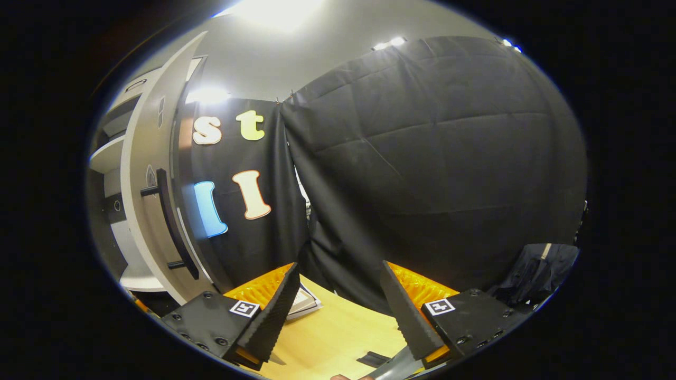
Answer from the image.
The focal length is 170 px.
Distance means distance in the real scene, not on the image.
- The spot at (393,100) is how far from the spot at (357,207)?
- About 58.7 cm.
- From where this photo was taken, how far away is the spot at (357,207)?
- About 80.7 cm.
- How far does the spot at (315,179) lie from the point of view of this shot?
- About 97.3 cm.
